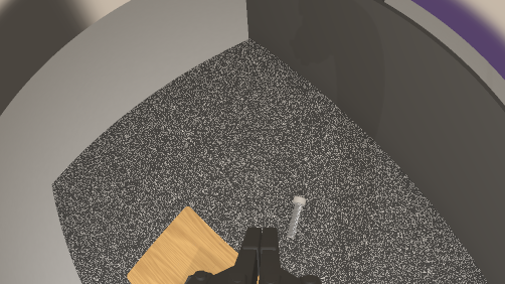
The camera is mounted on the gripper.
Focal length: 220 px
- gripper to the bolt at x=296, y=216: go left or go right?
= right
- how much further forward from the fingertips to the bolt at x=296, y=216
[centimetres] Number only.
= 27.2
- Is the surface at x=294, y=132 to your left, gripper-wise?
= No.
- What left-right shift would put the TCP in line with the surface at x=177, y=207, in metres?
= left by 0.209
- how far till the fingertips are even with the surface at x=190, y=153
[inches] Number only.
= 14.4
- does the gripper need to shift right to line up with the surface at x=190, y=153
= No.
